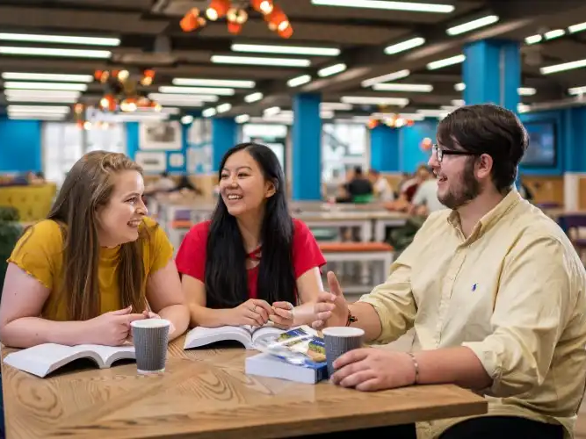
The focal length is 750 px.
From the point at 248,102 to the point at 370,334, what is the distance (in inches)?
676

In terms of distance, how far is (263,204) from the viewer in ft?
8.86

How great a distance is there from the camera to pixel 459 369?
1566mm

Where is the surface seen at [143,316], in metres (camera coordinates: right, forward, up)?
(-0.36, 1.80, -0.23)

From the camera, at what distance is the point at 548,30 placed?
9242 millimetres

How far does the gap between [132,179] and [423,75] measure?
13.6 m

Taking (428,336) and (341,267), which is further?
(341,267)

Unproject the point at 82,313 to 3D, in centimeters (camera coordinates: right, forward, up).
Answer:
(-57, 200, -25)

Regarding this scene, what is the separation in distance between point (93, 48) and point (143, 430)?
11202 mm

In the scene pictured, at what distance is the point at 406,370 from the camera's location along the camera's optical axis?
4.97ft

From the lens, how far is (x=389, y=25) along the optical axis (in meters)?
10.4

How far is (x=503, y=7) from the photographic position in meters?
9.09

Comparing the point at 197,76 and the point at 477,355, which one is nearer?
the point at 477,355

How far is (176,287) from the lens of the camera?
2242mm

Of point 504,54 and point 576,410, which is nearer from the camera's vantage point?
point 576,410

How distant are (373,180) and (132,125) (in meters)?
14.9

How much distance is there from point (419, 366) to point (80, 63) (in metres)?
12.7

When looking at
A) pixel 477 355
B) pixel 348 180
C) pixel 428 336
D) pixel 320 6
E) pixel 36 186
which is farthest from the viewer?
pixel 348 180

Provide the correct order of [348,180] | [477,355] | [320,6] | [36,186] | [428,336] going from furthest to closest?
[348,180], [36,186], [320,6], [428,336], [477,355]

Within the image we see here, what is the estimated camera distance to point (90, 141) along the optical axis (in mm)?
28011

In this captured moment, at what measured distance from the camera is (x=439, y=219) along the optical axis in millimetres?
2146

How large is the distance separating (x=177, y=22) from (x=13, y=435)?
9.53 meters

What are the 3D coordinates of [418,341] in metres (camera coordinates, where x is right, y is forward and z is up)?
(0.34, 2.04, -0.33)
